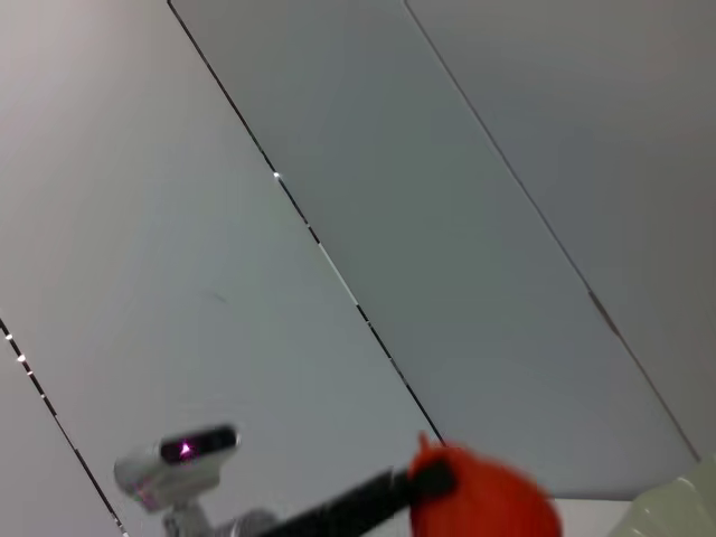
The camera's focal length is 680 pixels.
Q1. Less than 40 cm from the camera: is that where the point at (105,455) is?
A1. no

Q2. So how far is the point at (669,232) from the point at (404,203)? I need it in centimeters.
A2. 31.3

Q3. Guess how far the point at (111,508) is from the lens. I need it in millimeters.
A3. 761

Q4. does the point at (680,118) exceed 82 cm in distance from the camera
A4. no

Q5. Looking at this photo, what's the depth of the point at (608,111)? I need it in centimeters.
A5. 50.5

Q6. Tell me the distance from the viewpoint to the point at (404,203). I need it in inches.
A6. 30.0

